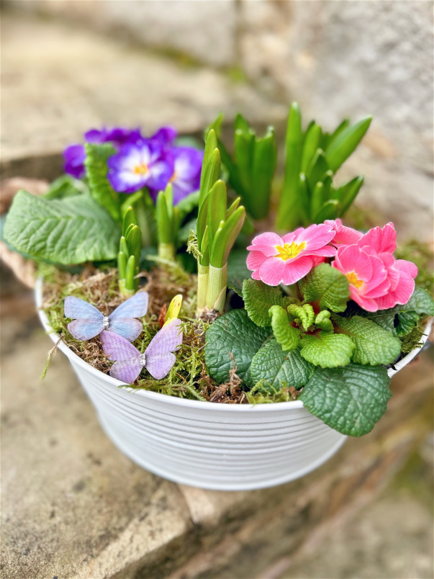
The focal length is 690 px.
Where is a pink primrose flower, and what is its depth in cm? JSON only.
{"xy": [289, 253], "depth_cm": 34.1}
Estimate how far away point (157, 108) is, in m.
0.55
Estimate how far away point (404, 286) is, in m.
0.33
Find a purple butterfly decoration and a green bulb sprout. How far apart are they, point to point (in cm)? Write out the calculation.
Purple butterfly decoration: pixel (111, 322), depth ≈ 35.8 cm
Green bulb sprout: pixel (129, 253), depth ≈ 37.4 cm
Difference across the image ≈ 3.7 cm
Depth difference = 37.4 − 35.8 = 1.6 cm
Total distance = √(difference across the image² + depth difference²) = √(3.7² + 1.6²) = 4.0 cm
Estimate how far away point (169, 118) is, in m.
0.54
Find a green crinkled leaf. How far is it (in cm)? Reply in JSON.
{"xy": [348, 397], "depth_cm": 33.2}
